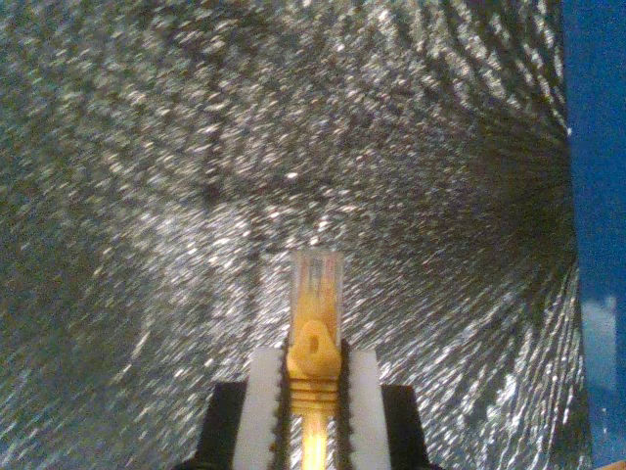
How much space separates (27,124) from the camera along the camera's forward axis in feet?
0.668

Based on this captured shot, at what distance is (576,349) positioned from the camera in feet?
0.961

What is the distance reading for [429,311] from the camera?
0.882ft

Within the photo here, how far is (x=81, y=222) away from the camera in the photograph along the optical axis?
0.726 ft

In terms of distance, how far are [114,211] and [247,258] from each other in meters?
0.054

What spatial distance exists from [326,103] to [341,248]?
0.061 m

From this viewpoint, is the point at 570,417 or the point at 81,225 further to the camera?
the point at 570,417

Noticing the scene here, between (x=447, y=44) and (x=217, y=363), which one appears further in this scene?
(x=217, y=363)

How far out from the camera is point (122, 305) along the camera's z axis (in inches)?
9.35

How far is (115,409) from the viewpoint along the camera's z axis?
0.834 ft

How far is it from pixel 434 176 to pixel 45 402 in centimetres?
18.5

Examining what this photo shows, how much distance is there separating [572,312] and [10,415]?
0.253 meters

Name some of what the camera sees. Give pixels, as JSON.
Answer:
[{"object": "cable", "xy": [315, 324]}]

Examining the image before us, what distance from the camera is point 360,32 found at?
214 millimetres

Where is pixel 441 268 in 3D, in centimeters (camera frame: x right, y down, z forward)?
(5.3, 1.6, 26.2)

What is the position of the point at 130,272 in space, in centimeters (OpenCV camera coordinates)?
(-7.4, 1.5, 23.3)

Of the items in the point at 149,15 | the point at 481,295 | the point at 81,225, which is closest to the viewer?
the point at 149,15

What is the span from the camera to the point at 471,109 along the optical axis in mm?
236
